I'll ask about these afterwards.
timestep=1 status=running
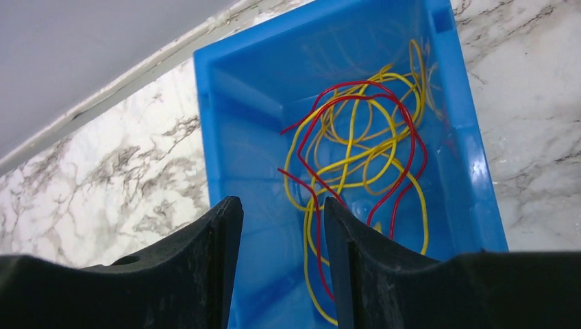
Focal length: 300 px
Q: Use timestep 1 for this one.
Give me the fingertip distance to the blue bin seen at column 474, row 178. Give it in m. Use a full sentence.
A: From the fingertips, the distance to the blue bin seen at column 474, row 178 comes to 0.089m.
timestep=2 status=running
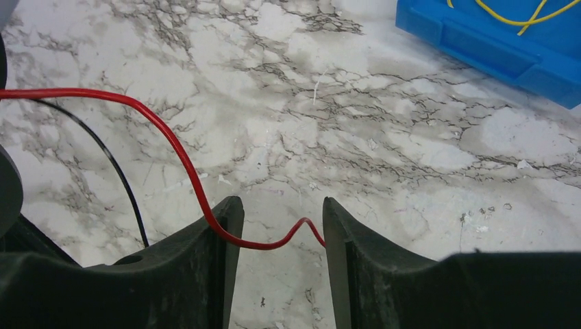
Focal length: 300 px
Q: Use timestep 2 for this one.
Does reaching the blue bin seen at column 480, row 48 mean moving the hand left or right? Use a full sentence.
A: Relative to my fingers, the blue bin seen at column 480, row 48 is on my right.
